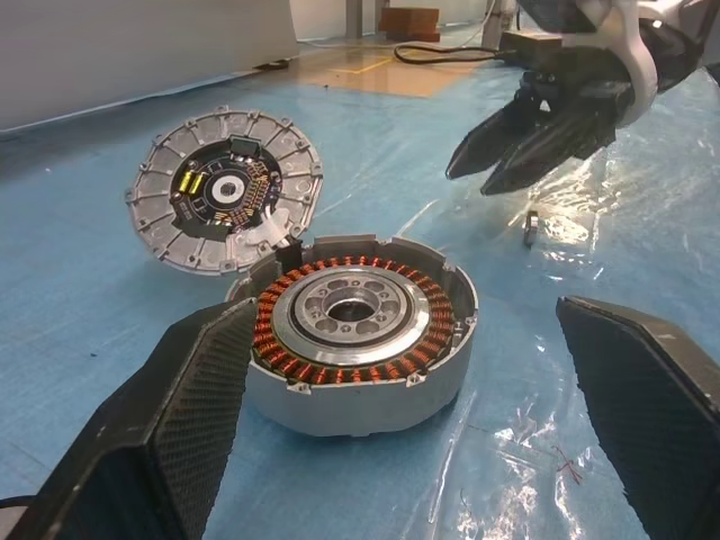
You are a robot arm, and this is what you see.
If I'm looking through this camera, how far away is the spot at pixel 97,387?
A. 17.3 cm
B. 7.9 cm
A
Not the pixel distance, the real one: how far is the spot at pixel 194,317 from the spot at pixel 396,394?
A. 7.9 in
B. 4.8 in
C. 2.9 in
C
